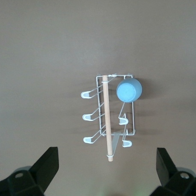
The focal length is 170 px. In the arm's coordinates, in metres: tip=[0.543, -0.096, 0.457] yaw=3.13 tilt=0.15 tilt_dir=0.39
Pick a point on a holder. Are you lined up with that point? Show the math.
Holder: pixel (105, 118)
Where the gripper would land: (129, 101)
Offset right in the image: about -0.063 m
Offset up in the image: about -0.047 m
Image right, in the arm's axes = (cos(yaw), sin(yaw)) = (cos(3.13), sin(3.13)) = (-1.000, 0.012)
Image up, in the arm's axes = (-sin(yaw), cos(yaw)) = (-0.012, -1.000)
Move = offset right * image right + offset up * image up = -0.063 * (-1.000, 0.012) + (-0.047) * (-0.012, -1.000) = (0.064, 0.046) m
New position = tip + move = (0.543, -0.096) + (0.064, 0.046) = (0.607, -0.050) m
Distance to move = sqrt(0.064^2 + 0.046^2) = 0.079 m
Lined up (within 0.02 m)? 0.079 >= 0.02, so no
